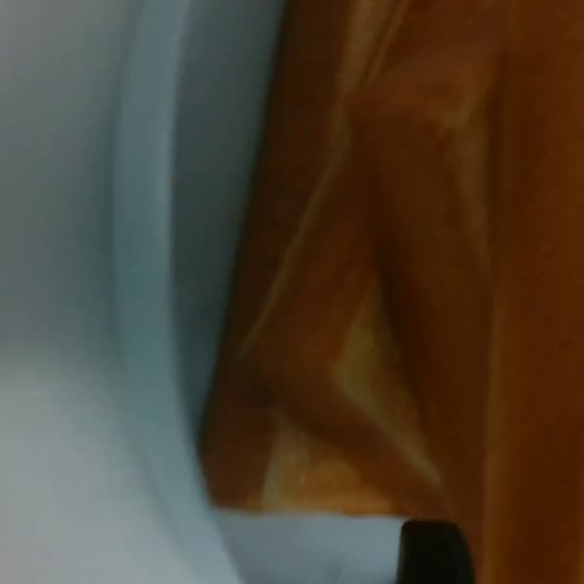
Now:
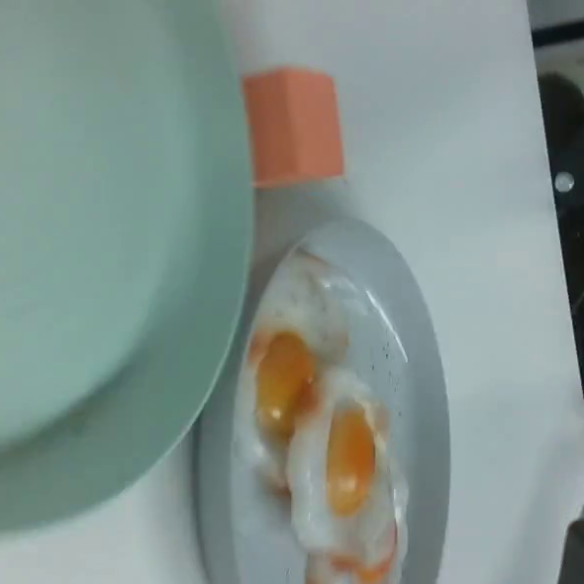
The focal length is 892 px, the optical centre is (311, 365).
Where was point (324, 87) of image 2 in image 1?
out of view
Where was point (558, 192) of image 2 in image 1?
out of view
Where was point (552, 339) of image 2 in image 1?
out of view
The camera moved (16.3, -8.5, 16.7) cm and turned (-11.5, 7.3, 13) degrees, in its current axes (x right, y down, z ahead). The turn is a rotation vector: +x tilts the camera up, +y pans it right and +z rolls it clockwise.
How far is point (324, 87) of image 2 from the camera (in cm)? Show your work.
In image 1: out of view, so can't triangulate
Estimated depth ≈ 29.1 cm
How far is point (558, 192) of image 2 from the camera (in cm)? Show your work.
In image 1: out of view, so can't triangulate
Estimated depth ≈ 70.5 cm
